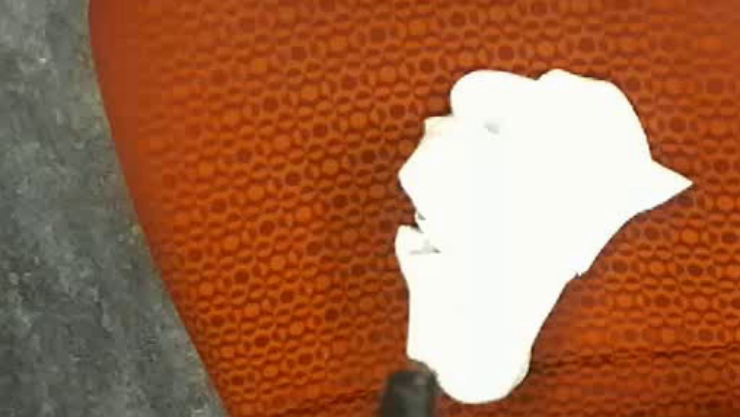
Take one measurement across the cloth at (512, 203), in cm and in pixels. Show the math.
Real size: about 24.9 cm
Edges: (408, 325), (614, 85)
Size in pixels = sqrt((614 - 408)^2 + (325 - 85)^2) = 316 px
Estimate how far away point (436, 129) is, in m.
0.758
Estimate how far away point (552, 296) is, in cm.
79.7
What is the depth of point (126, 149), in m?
0.832
